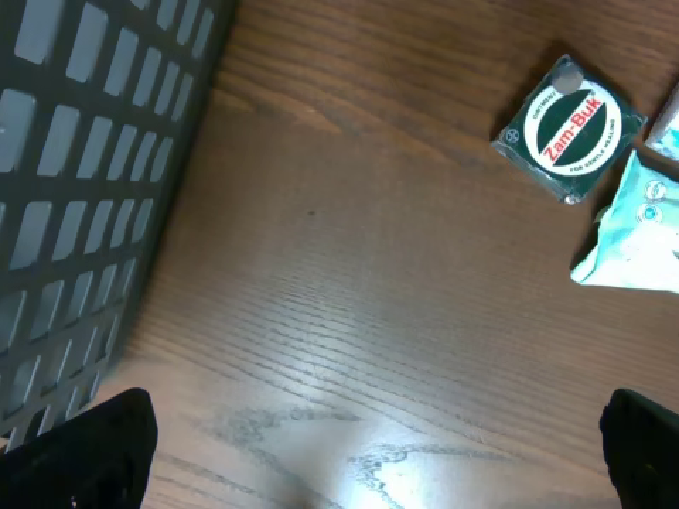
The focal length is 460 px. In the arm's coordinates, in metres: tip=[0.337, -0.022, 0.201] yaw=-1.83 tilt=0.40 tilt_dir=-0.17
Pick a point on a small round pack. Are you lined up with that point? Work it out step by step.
Small round pack: pixel (573, 127)
Going straight down, the gripper lands at: (383, 286)
Gap right in the picture ≈ 0.109 m
Gap up in the picture ≈ 0.099 m
Picture right, in the arm's axes = (cos(yaw), sin(yaw)) = (cos(-1.83), sin(-1.83)) = (-0.256, -0.967)
Picture up, in the arm's axes = (-sin(yaw), cos(yaw)) = (0.967, -0.256)
Move = gap right × picture right + gap up × picture up = 0.109 × (-0.256, -0.967) + 0.099 × (0.967, -0.256) = (0.068, -0.131) m
Goal = tip + move = (0.337, -0.022) + (0.068, -0.131) = (0.405, -0.153) m
Distance to move = √(0.068² + (-0.131)²) = 0.148 m
Lined up (within 0.02 m)? 0.148 ≥ 0.02, so no
